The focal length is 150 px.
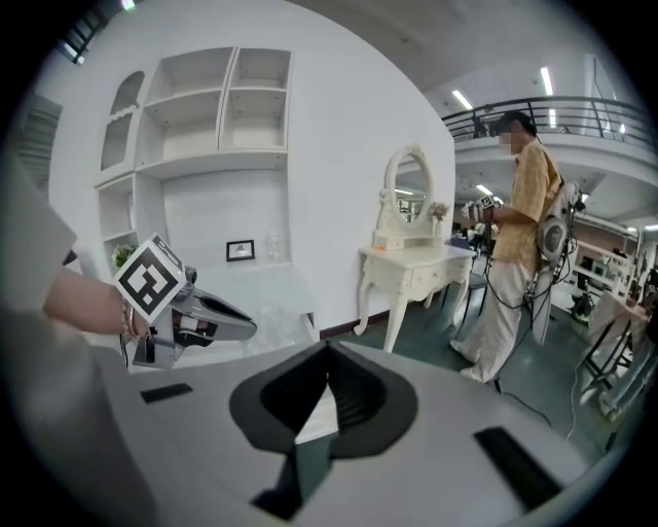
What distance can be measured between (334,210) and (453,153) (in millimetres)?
1803

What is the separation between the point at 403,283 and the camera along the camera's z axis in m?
0.786

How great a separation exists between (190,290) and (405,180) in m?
1.465

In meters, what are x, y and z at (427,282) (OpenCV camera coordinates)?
(0.587, 0.111, 0.857)

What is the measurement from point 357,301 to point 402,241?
60.2 centimetres

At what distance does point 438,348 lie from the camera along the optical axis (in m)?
1.072

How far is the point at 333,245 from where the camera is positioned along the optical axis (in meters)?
1.030

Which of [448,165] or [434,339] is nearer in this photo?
[434,339]

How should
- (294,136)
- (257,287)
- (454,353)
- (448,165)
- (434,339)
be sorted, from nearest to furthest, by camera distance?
(257,287), (294,136), (454,353), (434,339), (448,165)

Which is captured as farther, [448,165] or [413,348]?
[448,165]

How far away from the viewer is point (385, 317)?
1488mm

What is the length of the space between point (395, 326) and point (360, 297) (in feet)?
1.272

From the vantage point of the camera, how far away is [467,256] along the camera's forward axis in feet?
3.348

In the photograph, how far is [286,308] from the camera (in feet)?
1.269

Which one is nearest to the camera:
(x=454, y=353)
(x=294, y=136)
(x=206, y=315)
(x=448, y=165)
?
(x=206, y=315)

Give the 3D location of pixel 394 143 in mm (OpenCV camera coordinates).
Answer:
(497, -957, 990)

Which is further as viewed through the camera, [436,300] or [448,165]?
[436,300]

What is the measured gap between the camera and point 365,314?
124.8cm

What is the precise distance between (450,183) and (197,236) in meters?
2.384

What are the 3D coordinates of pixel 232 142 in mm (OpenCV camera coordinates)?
(-530, -657, 619)

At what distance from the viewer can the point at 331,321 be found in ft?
3.997

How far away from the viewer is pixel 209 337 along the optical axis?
0.157 m

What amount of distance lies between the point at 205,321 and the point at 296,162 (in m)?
0.907
